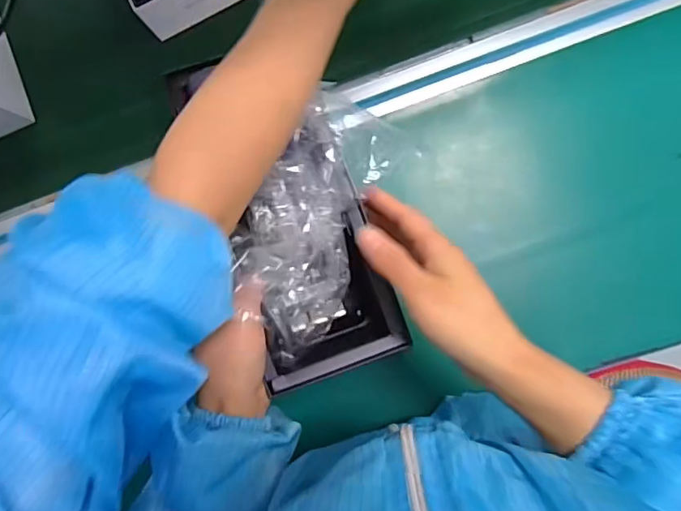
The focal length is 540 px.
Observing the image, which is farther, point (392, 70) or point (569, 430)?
point (392, 70)

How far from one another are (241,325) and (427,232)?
0.464 feet

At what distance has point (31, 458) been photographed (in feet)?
0.774

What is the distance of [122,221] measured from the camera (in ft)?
0.886

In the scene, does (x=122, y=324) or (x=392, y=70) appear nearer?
(x=122, y=324)

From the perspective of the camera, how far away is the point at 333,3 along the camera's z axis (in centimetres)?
35.0

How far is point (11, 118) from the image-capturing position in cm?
52.7

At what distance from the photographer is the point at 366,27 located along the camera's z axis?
0.549 metres

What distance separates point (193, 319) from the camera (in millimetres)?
287

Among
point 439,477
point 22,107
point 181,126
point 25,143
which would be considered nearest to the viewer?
point 439,477

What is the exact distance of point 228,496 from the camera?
320mm

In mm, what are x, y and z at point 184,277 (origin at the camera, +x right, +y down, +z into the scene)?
(-82, 11, 276)

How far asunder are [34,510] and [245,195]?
0.192 m

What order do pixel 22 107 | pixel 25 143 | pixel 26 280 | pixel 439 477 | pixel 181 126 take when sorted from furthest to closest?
pixel 25 143
pixel 22 107
pixel 181 126
pixel 439 477
pixel 26 280

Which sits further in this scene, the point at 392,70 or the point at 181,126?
the point at 392,70

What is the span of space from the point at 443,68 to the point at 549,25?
110mm

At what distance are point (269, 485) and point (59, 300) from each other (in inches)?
7.59

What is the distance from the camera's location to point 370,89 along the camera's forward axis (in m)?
0.547

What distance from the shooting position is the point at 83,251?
25.2cm

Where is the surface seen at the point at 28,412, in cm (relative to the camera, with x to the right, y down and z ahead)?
(-14.0, 7.0, 23.3)

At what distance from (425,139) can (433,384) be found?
0.243m

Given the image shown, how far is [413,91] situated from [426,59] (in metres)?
0.037

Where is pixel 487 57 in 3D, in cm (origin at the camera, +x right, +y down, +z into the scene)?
(14.8, -20.2, 54.9)
